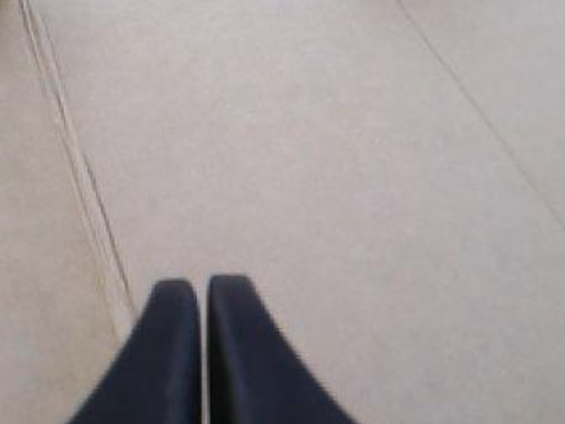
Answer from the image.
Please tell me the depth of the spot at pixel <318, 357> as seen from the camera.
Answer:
Approximately 292 mm.
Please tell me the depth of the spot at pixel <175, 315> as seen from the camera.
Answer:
Approximately 104 mm.
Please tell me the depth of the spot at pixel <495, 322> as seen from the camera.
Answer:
Approximately 309 mm.
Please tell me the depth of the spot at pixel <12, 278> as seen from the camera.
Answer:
Approximately 276 mm.
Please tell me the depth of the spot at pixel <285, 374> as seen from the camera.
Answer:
Approximately 91 mm.
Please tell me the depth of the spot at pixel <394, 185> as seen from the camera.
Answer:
Approximately 337 mm.
